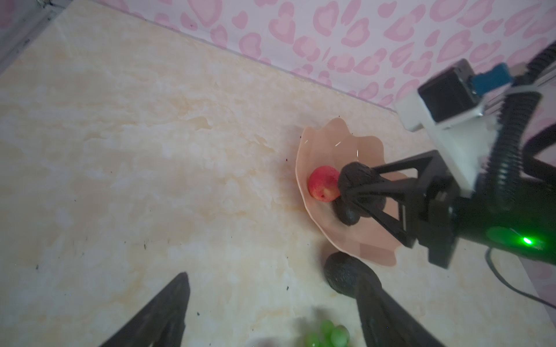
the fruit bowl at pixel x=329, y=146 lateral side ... Right
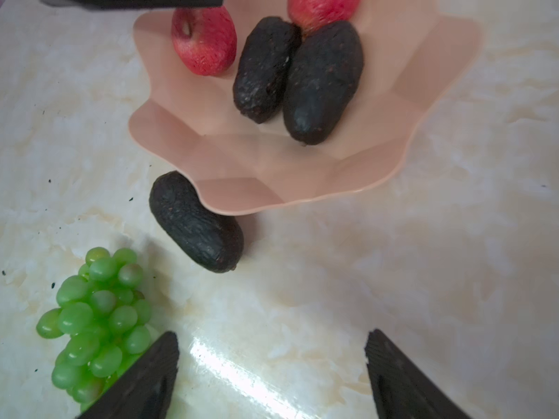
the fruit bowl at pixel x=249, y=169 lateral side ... Left
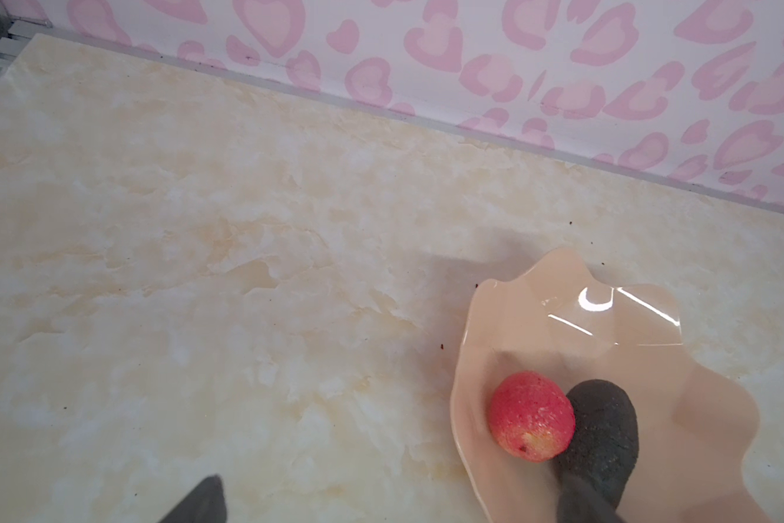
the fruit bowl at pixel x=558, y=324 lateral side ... Right
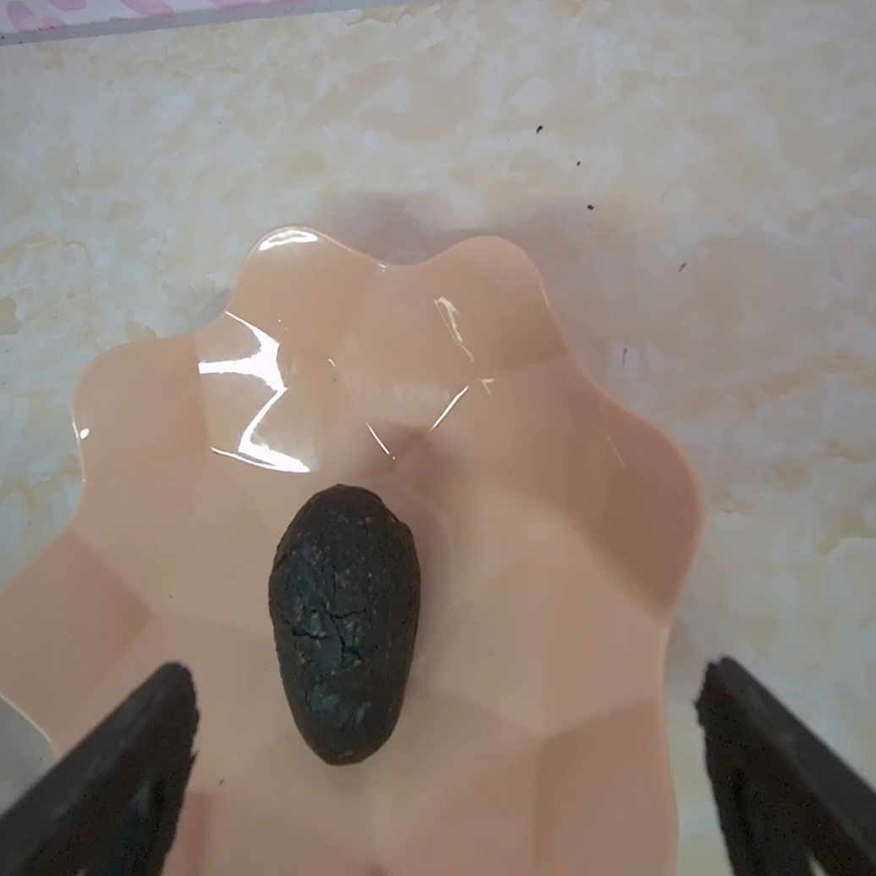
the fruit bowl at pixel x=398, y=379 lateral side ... Left
